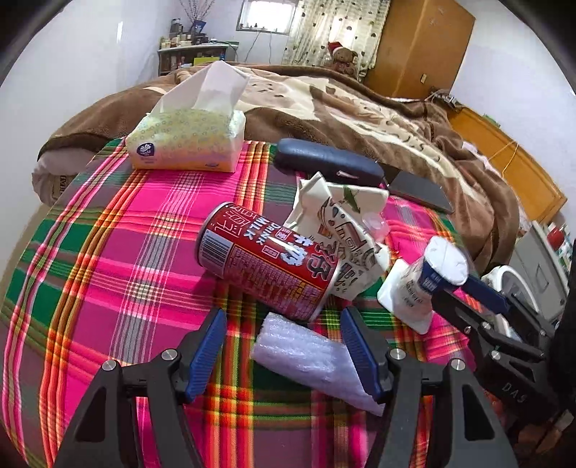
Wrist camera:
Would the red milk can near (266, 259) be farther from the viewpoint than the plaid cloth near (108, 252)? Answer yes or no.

no

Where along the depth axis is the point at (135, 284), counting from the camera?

0.138 m

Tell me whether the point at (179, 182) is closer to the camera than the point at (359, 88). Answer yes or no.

yes

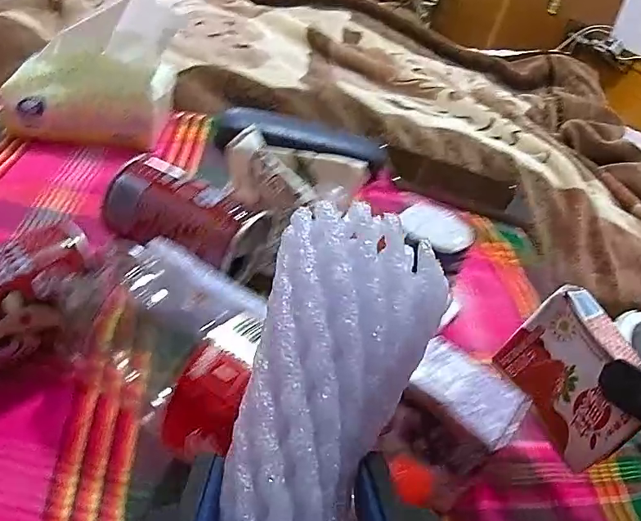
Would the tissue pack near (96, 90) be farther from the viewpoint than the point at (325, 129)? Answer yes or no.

no

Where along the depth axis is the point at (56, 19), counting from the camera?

0.710 m

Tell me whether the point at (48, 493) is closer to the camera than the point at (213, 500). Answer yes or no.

no

